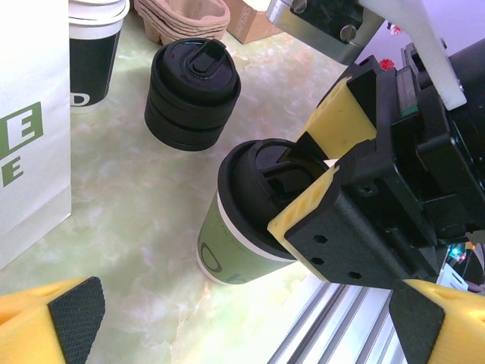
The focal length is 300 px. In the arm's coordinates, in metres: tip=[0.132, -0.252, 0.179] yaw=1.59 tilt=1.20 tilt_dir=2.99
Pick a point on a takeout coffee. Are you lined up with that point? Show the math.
Takeout coffee: at (241, 235)
Going straight down, the gripper lands at: (157, 348)
Offset right in the picture ≈ 0.023 m
Offset up in the picture ≈ 0.049 m
Picture right, in the arm's axes = (cos(yaw), sin(yaw)) = (cos(1.59), sin(1.59)) = (-0.019, 1.000)
Picture up, in the arm's axes = (-sin(yaw), cos(yaw)) = (-1.000, -0.019)
Move = offset right × picture right + offset up × picture up = 0.023 × (-0.019, 1.000) + 0.049 × (-1.000, -0.019) = (-0.049, 0.022) m
Goal = tip + move = (0.132, -0.252) + (-0.049, 0.022) = (0.083, -0.230) m
Distance to move = √((-0.049)² + 0.022²) = 0.054 m
Lined up (within 0.02 m)? 0.054 ≥ 0.02, so no
